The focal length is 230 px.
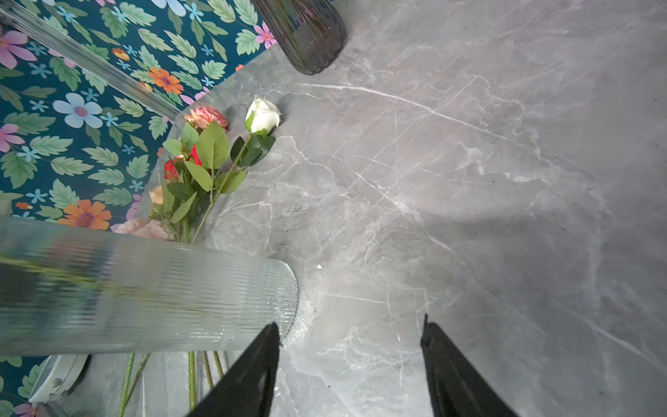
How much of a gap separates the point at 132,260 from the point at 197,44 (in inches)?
25.31

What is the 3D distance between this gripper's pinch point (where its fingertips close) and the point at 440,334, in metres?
0.036

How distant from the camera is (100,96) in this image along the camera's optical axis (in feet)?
2.174

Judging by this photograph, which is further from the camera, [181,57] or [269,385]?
[181,57]

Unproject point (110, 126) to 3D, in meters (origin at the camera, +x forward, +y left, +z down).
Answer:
(0.672, 0.688, -0.201)

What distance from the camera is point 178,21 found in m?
0.544

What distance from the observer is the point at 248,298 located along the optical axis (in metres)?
0.202

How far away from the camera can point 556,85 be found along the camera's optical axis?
0.608ft

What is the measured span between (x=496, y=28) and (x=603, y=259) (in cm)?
21.7

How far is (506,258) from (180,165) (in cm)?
50.7

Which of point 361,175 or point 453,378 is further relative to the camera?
point 361,175

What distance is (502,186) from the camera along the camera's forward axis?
18.0cm

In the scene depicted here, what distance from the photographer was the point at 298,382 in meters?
0.210

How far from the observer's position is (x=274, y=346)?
9.1 cm

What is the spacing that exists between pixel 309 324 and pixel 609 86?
0.977ft

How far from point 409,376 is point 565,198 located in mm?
157

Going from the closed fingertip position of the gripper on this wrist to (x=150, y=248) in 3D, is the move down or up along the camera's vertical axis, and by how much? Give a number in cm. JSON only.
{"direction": "up", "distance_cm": 2.0}

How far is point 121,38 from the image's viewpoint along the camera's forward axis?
0.588 meters

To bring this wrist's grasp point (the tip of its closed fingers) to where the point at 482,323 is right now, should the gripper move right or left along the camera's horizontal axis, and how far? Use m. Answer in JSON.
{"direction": "right", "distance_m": 0.090}

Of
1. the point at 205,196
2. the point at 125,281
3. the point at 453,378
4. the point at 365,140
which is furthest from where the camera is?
the point at 205,196

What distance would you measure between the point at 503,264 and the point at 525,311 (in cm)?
2.8

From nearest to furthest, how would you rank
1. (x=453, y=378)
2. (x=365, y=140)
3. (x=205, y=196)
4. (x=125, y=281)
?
(x=453, y=378) < (x=125, y=281) < (x=365, y=140) < (x=205, y=196)

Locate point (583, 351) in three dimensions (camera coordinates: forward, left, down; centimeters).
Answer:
(12.9, -12.9, 7.8)

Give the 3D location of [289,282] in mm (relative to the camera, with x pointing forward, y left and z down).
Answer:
(243, 62, 79)

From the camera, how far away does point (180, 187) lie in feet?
1.302

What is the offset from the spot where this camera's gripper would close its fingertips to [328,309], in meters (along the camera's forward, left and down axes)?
(0.126, 0.018, 0.045)
